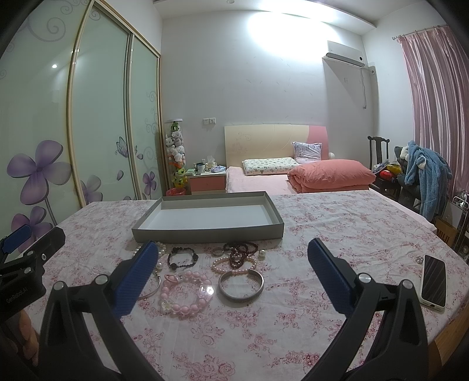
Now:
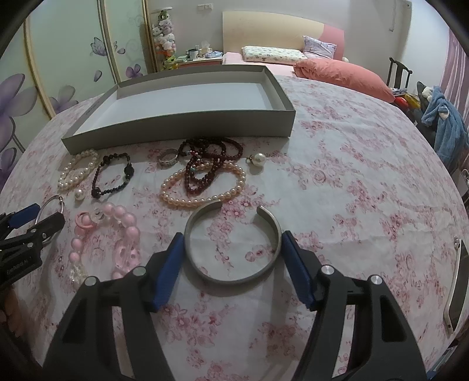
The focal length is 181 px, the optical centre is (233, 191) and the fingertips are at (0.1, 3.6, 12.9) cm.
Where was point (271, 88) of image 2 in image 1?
[270, 208]
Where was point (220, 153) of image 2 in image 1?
[245, 250]
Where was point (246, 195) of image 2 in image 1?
[262, 266]
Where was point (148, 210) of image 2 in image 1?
[212, 275]
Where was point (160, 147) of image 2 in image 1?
[210, 246]
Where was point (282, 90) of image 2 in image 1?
[276, 210]
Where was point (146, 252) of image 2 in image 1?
[215, 292]
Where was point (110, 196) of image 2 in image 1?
[185, 268]
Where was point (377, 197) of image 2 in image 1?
[336, 256]
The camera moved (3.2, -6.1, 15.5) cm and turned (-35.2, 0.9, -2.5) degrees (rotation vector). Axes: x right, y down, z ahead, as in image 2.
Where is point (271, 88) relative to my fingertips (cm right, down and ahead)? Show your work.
Same point in image 1: (270, 208)
Lens distortion: too large to triangulate
Depth by eye: about 25.5 cm
Right of the camera: about 6.1 cm
Down from the camera: about -16.8 cm
From the fingertips = (right, down, depth) - fingertips = (6.1, -16.8, 25.5) - (0.1, 3.6, 12.9) = (6.0, -20.4, 12.6) cm
If I closed now, would that point be between the fingertips? no
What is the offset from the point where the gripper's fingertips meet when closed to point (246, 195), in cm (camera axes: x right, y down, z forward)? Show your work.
Same point in image 1: (262, 266)
Lens distortion: too large to triangulate
Depth by eye: about 14.8 cm
Right of the camera = (x - centre x) * depth / focal length = (246 - 233) * 14.8 / 181 = 1.1 cm
Down from the camera = (y - centre y) * depth / focal length = (195 - 191) * 14.8 / 181 = 0.3 cm
From the fingertips = (right, down, depth) - fingertips = (1.1, 0.3, 14.8) - (0.1, 3.6, 12.9) = (1.0, -3.3, 1.9) cm
If I closed now, would that point be between the fingertips? no
